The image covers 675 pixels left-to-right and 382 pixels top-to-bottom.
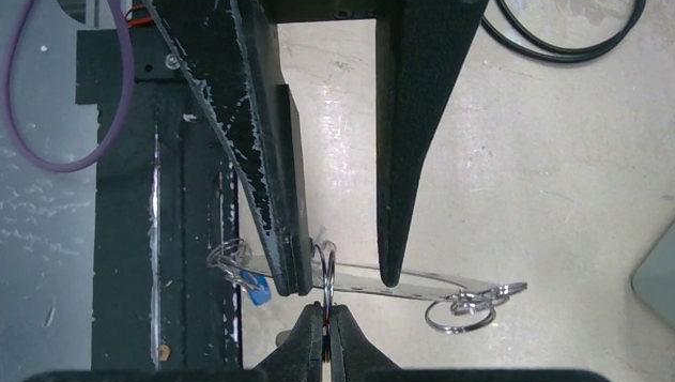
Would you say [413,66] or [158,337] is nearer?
[413,66]

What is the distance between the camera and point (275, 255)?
0.375 ft

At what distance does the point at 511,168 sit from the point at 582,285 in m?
0.11

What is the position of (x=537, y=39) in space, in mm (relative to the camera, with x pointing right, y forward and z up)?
(178, 420, 135)

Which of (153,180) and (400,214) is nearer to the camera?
(400,214)

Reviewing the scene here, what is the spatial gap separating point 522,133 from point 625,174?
9.7 cm

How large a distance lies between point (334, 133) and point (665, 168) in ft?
0.96

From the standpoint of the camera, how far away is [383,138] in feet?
0.34

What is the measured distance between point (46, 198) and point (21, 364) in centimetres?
12.7

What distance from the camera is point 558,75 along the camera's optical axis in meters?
0.42

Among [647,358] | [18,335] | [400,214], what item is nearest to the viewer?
[400,214]

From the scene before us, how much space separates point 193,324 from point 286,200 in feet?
0.93

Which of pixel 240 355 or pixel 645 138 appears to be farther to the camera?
pixel 645 138

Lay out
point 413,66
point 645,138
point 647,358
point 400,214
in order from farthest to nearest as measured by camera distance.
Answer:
point 645,138
point 647,358
point 400,214
point 413,66

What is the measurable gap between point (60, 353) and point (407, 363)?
0.27 meters

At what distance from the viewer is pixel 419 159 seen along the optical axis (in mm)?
100

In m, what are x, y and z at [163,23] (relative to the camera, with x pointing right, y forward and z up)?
(-0.031, 0.082, 0.029)

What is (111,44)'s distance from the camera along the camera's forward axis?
1.285ft

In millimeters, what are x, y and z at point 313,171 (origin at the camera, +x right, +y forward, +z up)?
(-20, 390, 16)

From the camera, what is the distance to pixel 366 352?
0.311 ft

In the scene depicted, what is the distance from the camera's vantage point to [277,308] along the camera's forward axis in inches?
14.39

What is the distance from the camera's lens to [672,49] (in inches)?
17.02

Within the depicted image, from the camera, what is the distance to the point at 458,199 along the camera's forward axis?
0.39 meters
